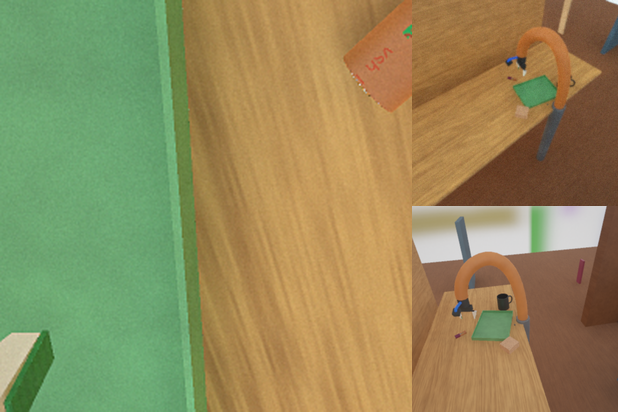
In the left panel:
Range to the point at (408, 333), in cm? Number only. 23.7
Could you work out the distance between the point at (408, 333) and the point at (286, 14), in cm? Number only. 12.1
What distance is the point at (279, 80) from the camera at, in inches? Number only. 7.8
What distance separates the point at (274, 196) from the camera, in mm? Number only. 218
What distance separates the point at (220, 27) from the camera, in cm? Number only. 19.4
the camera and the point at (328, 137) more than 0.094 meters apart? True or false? true
